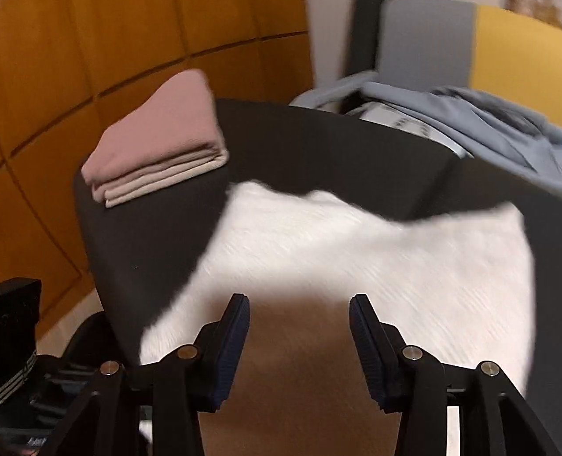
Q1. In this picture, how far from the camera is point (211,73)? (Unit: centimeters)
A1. Its depth is about 98.3cm.

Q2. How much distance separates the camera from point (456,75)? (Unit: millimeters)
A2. About 667mm from the camera.

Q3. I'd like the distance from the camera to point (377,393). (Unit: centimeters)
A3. It's 6.6cm away.

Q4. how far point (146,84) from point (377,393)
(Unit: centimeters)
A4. Just about 107.8cm.

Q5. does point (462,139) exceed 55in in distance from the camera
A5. no

